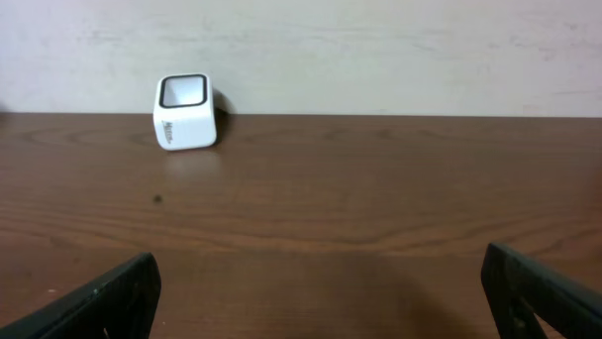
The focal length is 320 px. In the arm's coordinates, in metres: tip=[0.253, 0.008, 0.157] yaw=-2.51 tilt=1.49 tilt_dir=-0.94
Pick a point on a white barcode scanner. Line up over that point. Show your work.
White barcode scanner: pixel (183, 104)
Spot straight below the gripper: below the picture
Error right in the picture ≈ -0.198 m
Error up in the picture ≈ 0.391 m
Picture right, in the arm's axes = (cos(yaw), sin(yaw)) = (cos(-2.51), sin(-2.51)) = (-0.807, -0.590)
Picture up, in the arm's axes = (-sin(yaw), cos(yaw)) = (0.590, -0.807)
Move = error right × picture right + error up × picture up = -0.198 × (-0.807, -0.590) + 0.391 × (0.590, -0.807) = (0.390, -0.199) m
Target = tip + move = (0.253, 0.008) + (0.390, -0.199) = (0.643, -0.191) m
Distance to move = √(0.390² + (-0.199)²) = 0.438 m
Already lined up (within 0.02 m)? 0.438 ≥ 0.02, so no
